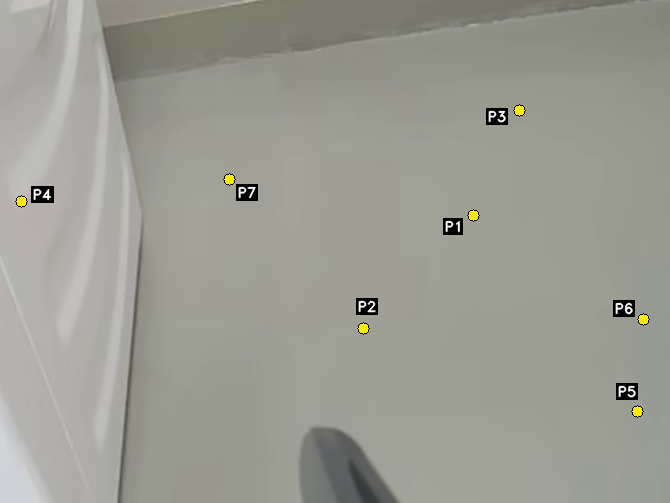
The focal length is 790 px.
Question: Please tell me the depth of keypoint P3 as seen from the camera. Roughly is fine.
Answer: 81 cm, roughly.

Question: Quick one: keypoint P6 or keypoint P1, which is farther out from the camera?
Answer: Farther: keypoint P1

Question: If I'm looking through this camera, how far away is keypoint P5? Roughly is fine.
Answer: About 52 cm from the camera.

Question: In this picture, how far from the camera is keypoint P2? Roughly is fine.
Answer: Keypoint P2 sits about 59 cm away.

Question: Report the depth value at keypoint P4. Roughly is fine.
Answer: It's 34 cm away.

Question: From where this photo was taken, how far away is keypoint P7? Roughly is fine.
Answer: Approximately 75 cm.

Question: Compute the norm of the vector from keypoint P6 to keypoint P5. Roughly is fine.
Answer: Approximately 8 cm.

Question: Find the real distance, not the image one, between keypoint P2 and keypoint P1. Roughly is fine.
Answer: Estimated: 16 cm.

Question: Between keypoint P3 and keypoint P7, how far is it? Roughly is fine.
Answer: That's roughly 28 cm.

